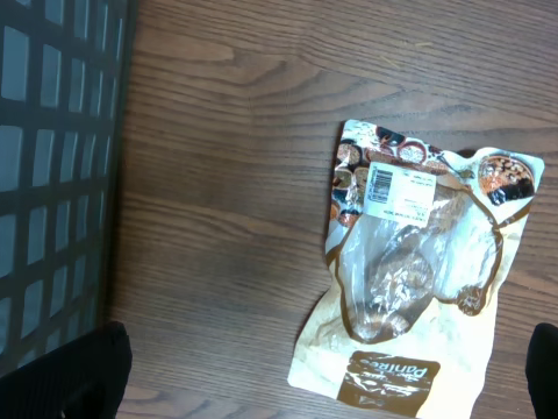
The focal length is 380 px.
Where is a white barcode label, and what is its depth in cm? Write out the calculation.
Location: (400, 187)
Edge pixels: (366, 187), (431, 201)
Size in the image = sqrt((431 - 366)^2 + (201 - 187)^2) = 66 px
Physical size: about 5.0 cm
Depth = focal length * physical size / size in the image = 380 * 5.0 / 66 = 28.8 cm
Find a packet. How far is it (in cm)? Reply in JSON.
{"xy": [429, 211], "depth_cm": 28.3}
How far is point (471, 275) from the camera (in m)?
0.298
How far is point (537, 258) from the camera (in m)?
0.316
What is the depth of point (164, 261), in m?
0.303
